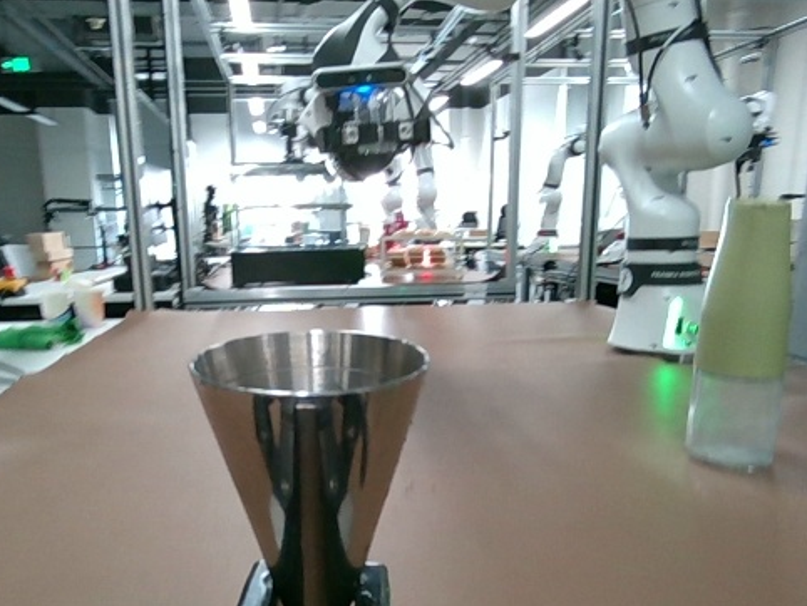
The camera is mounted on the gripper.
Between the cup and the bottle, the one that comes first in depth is the cup.
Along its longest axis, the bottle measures 23 centimetres.
